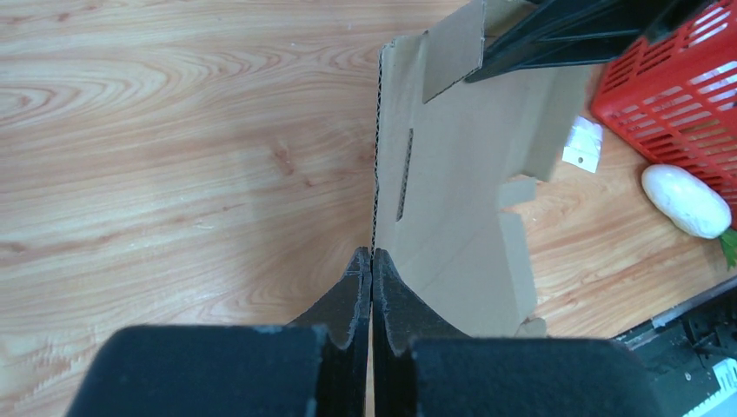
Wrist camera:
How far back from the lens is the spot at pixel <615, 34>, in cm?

17.9 centimetres.

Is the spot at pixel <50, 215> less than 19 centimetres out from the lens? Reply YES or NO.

NO.

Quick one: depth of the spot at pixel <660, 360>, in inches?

17.7 inches.

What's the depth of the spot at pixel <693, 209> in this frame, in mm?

453 millimetres.

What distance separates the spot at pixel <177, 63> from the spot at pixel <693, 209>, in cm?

59.1 centimetres.

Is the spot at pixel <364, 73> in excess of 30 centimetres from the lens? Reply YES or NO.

YES.

